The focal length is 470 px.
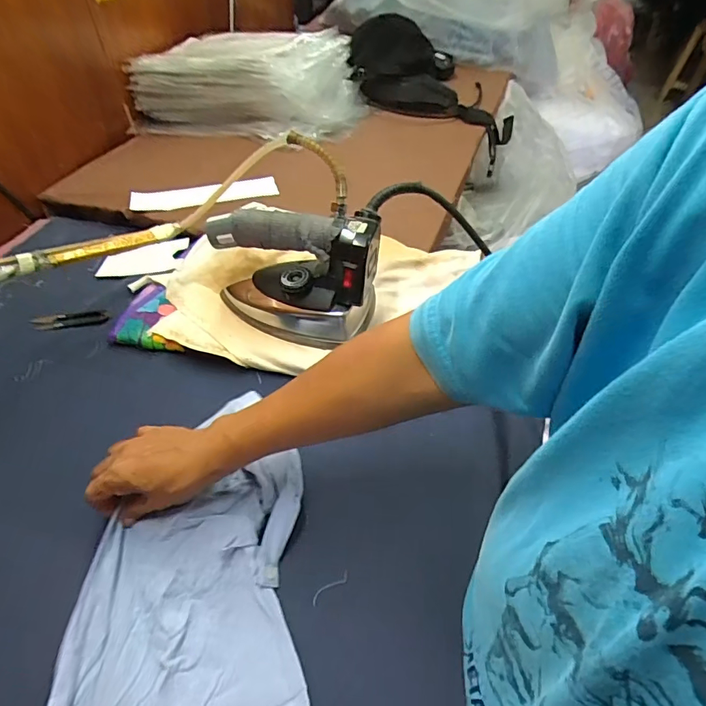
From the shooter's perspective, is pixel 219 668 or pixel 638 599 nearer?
pixel 638 599

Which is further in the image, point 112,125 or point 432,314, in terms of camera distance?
point 112,125

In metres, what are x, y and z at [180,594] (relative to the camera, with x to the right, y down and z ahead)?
(-0.142, 0.198, 0.384)

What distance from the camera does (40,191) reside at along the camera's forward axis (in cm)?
79.8

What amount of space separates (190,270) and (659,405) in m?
0.597

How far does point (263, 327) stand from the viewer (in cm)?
56.4

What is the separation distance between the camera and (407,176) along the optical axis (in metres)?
1.080

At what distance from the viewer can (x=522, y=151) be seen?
105.0 centimetres

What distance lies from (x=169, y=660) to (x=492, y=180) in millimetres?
1058

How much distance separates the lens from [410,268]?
1.980ft

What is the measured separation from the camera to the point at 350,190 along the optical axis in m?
1.050

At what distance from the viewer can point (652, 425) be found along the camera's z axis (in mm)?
180

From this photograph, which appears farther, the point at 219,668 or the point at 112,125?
the point at 112,125

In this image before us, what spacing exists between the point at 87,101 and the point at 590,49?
1.435 meters

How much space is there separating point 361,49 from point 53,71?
58.6 cm

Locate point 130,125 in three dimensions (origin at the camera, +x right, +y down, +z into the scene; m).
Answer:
(-0.474, -0.484, 0.996)

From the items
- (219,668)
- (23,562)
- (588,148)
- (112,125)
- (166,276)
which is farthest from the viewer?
(588,148)

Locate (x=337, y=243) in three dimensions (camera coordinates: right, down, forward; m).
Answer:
(-0.016, -0.112, 0.481)

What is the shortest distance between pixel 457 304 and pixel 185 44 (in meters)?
1.114

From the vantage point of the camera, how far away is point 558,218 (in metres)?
0.236

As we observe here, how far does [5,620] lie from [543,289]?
518 mm

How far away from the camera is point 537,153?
3.449 ft

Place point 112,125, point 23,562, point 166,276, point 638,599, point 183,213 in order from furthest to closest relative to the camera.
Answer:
point 112,125 > point 183,213 > point 166,276 > point 23,562 > point 638,599
